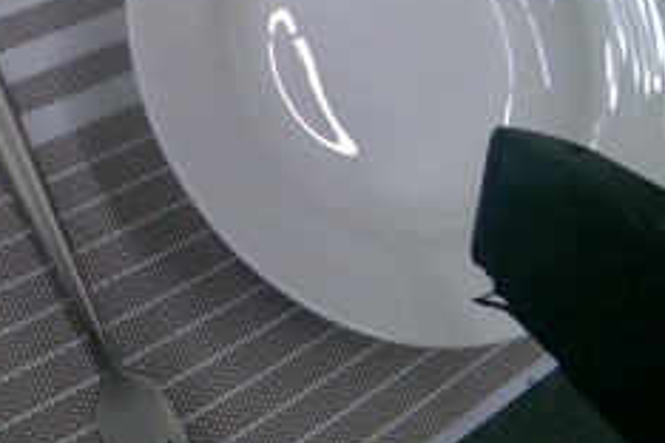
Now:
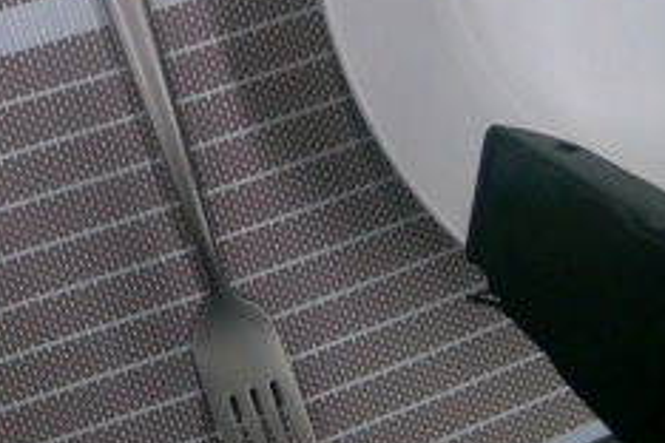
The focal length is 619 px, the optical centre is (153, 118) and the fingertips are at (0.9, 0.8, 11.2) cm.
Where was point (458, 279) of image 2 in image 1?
[308, 332]
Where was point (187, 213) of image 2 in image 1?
[78, 307]
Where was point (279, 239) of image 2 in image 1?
[158, 319]
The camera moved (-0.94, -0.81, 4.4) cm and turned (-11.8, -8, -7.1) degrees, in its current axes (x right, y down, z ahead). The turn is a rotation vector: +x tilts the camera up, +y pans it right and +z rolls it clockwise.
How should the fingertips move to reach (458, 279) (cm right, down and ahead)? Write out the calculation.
Same point in image 1: (308, 332)
Lens distortion: small
Without the rotation = (308, 332) rotated by (11.8, 8, 7.1) degrees = (373, 225)
Disparity in x = 373 − 458 = -85 px
Pixels from centre = 373 − 153 = 220 px
Depth = (focal length × move right − pixels from centre × move ahead) ÷ disparity = (619 × (-0.94) − 220 × 4.4) ÷ (-85) = (-581.86 − 968) ÷ (-85) = -1549.86 ÷ (-85) = 18.2 cm
Right of the camera = (x − centre x) × depth ÷ focal length = (458 − 153) × 18.2 ÷ 619 = 9.0 cm
Down from the camera = (y − centre y) × depth ÷ focal length = (279 − 118) × 18.2 ÷ 619 = 4.7 cm
From the fingertips = (right, down, depth) − fingertips = (9.0, 4.7, 18.2) − (0.9, 0.8, 11.2) = (8.1, 3.9, 7.0) cm
Between the fingers? no
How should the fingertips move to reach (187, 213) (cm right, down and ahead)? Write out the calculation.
Same point in image 1: (78, 307)
Lens distortion: small
Without the rotation = (78, 307) rotated by (11.8, 8, 7.1) degrees = (152, 168)
Disparity in y = 168 − 213 = -45 px
Pixels from centre = 168 − 118 = 50 px
Depth = (focal length × move down − pixels from centre × move ahead) ÷ disparity = (619 × (-0.81) − 50 × 4.4) ÷ (-45) = (-501.39 − 220) ÷ (-45) = -721.39 ÷ (-45) = 16.0 cm
Right of the camera = (x − centre x) × depth ÷ focal length = (187 − 153) × 16.0 ÷ 619 = 0.9 cm
Down from the camera = (y − centre y) × depth ÷ focal length = (213 − 118) × 16.0 ÷ 619 = 2.5 cm
From the fingertips = (right, down, depth) − fingertips = (0.9, 2.5, 16.0) − (0.9, 0.8, 11.2) = (0.0, 1.7, 4.8) cm
Between the fingers? no
